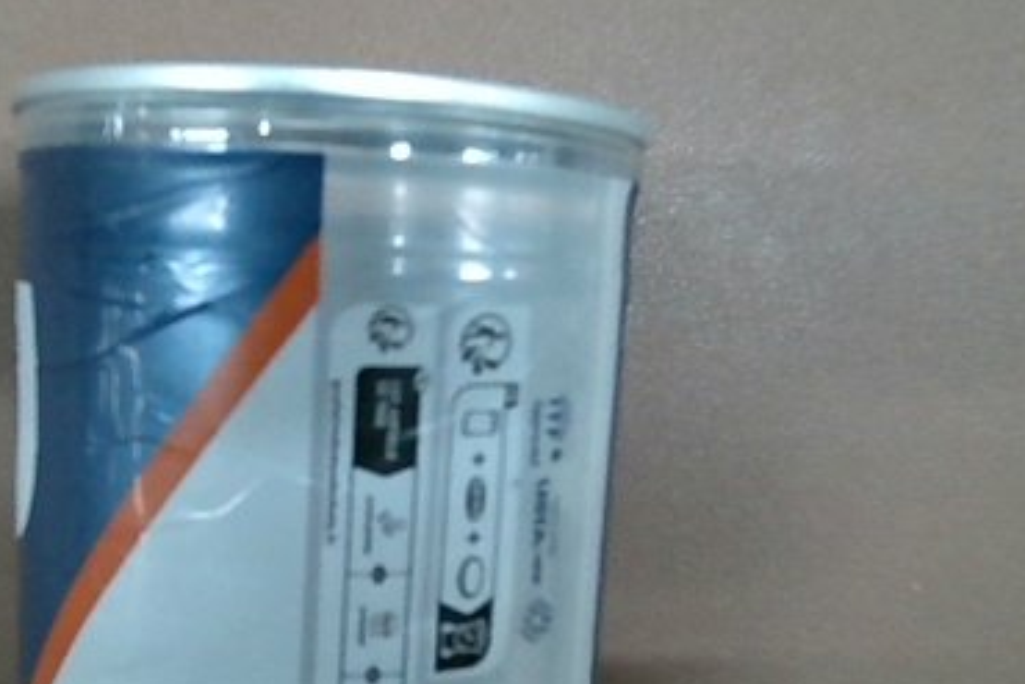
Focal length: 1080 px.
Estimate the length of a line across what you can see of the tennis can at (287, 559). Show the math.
True size ≈ 6.4 cm
Edges: (20, 559), (602, 559)
Size in pixels = 602 − 20 = 582 px
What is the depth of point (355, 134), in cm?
9.8
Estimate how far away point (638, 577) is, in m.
0.180
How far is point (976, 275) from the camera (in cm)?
17.4
